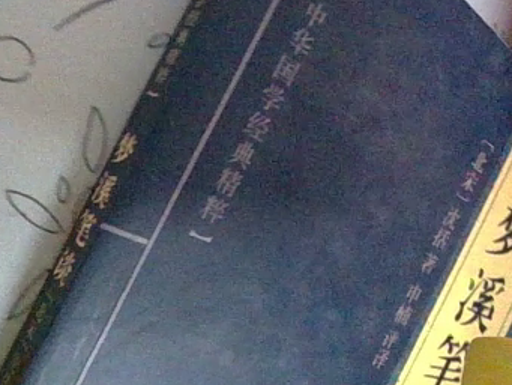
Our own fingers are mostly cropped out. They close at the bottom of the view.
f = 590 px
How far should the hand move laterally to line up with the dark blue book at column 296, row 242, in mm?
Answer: right 14 millimetres
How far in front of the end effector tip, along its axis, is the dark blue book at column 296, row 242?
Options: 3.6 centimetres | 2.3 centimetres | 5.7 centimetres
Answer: 2.3 centimetres
